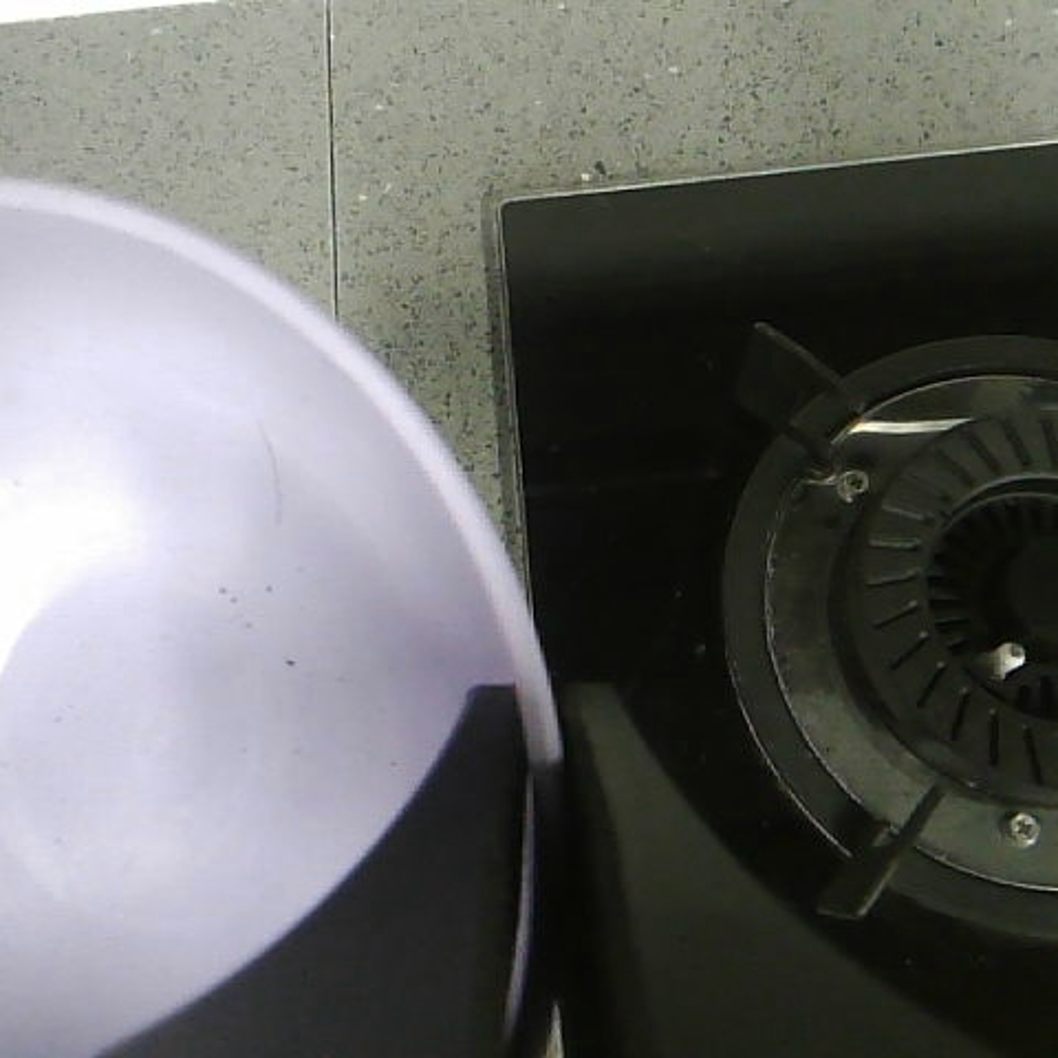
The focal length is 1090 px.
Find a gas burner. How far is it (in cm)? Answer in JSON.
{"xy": [1010, 721], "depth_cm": 28.7}
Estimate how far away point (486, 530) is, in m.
0.126
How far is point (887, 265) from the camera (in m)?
0.375
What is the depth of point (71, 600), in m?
0.151
